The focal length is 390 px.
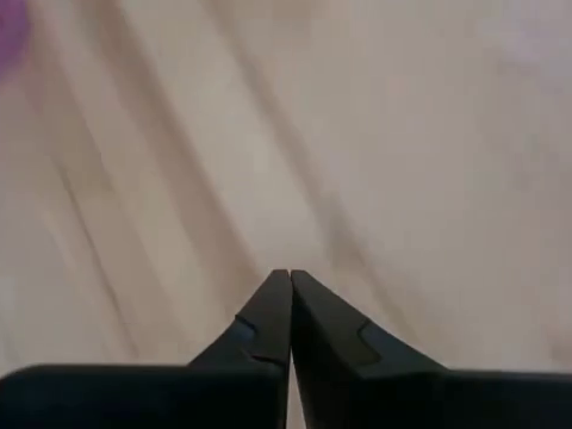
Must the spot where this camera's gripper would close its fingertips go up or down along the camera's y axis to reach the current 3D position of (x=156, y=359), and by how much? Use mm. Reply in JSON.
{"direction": "down", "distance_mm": 53}

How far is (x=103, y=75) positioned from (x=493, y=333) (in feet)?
0.766

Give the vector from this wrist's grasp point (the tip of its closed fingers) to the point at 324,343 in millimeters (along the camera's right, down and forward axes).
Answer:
(5, 4, -39)

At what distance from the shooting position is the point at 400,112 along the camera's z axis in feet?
0.629

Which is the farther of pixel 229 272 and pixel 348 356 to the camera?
pixel 229 272

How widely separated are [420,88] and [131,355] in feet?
0.638

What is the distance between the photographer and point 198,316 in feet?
0.616

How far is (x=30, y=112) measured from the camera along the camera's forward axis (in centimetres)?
20.1

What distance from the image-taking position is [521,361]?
180 millimetres

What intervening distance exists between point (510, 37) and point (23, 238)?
26.7 cm

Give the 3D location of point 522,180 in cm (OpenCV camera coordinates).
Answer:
(10.9, -1.6, 18.7)

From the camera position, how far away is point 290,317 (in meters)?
0.075

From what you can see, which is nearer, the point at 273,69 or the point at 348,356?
the point at 348,356

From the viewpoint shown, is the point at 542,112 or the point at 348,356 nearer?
the point at 348,356

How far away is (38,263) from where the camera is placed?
193 millimetres

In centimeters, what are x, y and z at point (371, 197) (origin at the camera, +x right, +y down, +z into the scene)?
(4.0, -0.8, 18.9)

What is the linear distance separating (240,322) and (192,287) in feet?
0.411

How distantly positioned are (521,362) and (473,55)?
145mm

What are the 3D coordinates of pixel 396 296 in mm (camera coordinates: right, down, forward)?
(51, 38, 185)

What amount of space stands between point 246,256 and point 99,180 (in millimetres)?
88

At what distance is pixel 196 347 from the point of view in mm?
187

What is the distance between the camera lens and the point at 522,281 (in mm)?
183

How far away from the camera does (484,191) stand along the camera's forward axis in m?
0.187

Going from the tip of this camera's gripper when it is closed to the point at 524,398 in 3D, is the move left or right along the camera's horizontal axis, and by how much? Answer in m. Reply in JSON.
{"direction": "right", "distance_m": 0.020}

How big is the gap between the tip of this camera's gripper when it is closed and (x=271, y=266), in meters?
0.079
